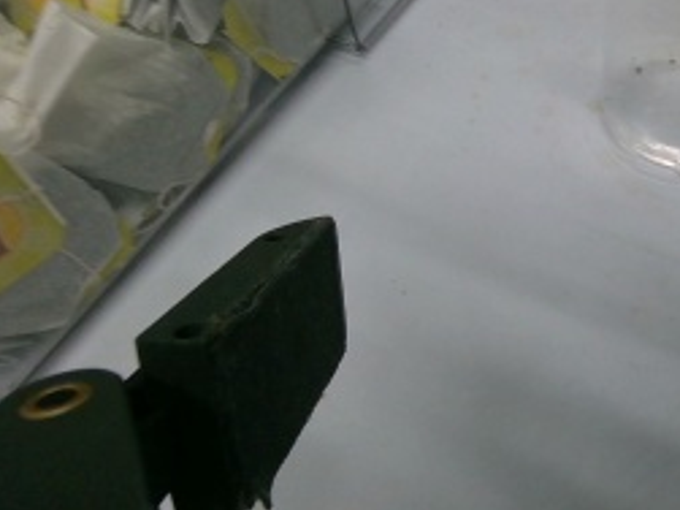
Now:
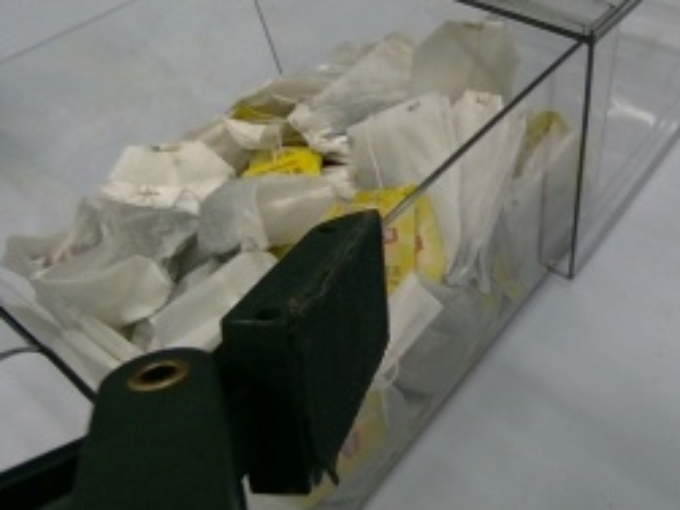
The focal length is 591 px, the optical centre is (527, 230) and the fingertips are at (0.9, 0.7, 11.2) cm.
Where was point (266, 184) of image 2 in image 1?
out of view
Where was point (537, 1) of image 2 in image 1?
out of view
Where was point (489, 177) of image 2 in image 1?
out of view
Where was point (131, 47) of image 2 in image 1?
out of view
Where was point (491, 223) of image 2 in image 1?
out of view
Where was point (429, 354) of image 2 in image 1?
[123, 126]
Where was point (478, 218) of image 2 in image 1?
out of view
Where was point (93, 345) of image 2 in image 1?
out of view
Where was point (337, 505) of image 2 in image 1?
[27, 340]
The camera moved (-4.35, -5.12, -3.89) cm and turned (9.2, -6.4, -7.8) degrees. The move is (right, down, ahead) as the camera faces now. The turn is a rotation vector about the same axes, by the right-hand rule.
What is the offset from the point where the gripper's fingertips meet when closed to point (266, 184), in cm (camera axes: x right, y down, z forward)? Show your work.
In image 1: out of view, so can't triangulate
Estimated depth ≈ 16.1 cm
Right of the camera = (x - centre x) × depth / focal length = (266 - 527) × 16.1 / 591 = -7.1 cm
Down from the camera = (y - centre y) × depth / focal length = (184 - 230) × 16.1 / 591 = -1.3 cm
From the fingertips = (right, down, depth) - fingertips = (-7.1, -1.3, 16.1) - (0.9, 0.7, 11.2) = (-8.0, -2.0, 4.9) cm
Between the fingers? no
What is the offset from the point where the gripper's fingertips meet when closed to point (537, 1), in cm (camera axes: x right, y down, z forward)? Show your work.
In image 1: out of view, so can't triangulate
Estimated depth ≈ 17.7 cm
Right of the camera = (x - centre x) × depth / focal length = (537 - 527) × 17.7 / 591 = 0.3 cm
Down from the camera = (y - centre y) × depth / focal length = (1 - 230) × 17.7 / 591 = -6.9 cm
From the fingertips = (right, down, depth) - fingertips = (0.3, -6.9, 17.7) - (0.9, 0.7, 11.2) = (-0.6, -7.6, 6.5) cm
Between the fingers? no
